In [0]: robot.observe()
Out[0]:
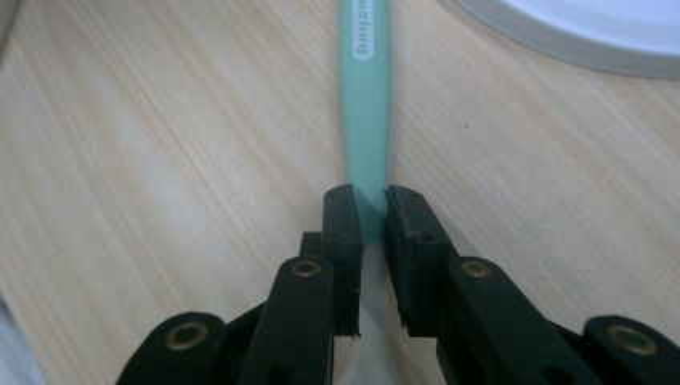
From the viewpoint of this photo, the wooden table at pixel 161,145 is 0.125 meters away.
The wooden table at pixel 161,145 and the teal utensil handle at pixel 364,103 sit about 0.078 meters from each other.
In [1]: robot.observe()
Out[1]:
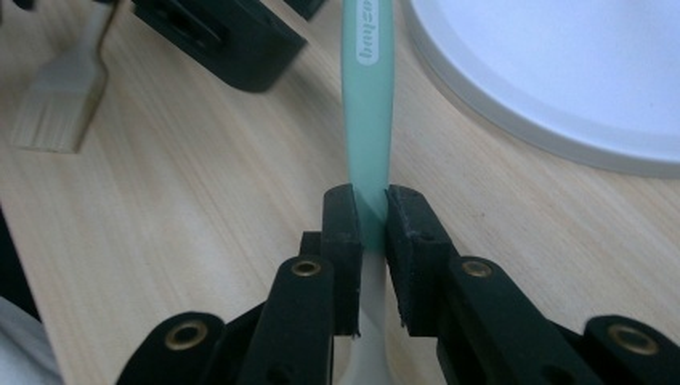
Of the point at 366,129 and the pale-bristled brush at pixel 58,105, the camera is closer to the point at 366,129.
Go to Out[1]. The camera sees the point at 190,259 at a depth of 0.138 meters.
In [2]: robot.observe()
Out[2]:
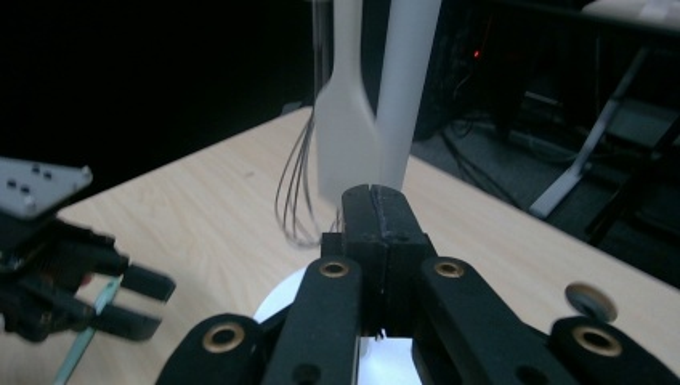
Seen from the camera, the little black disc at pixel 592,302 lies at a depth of 0.376 meters.
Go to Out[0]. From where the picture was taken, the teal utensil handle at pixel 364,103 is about 0.095 meters away.
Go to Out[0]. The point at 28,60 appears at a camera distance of 0.135 meters.
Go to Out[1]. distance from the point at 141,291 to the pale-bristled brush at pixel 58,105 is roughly 0.099 meters
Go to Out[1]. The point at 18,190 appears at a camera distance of 0.154 meters.
